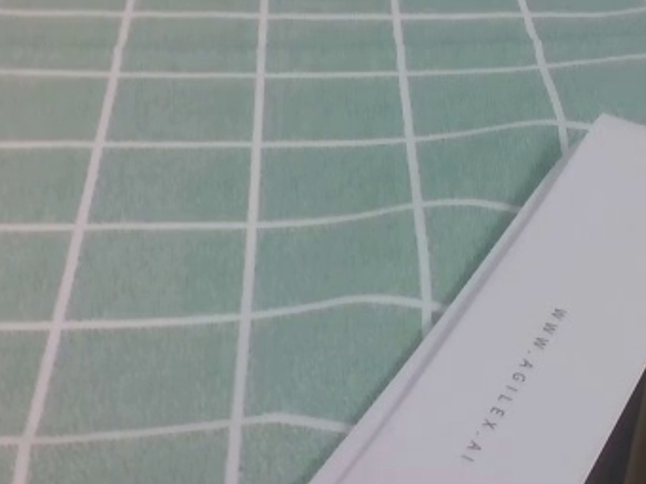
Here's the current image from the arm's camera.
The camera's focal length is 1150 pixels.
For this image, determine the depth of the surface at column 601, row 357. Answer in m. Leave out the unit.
0.278

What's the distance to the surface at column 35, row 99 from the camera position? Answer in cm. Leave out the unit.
39.1

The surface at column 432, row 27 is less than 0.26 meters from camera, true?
No.

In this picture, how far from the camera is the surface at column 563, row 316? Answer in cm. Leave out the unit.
28.7

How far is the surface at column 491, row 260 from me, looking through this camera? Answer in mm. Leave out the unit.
312

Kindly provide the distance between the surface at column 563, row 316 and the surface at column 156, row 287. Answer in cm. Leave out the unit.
11.1

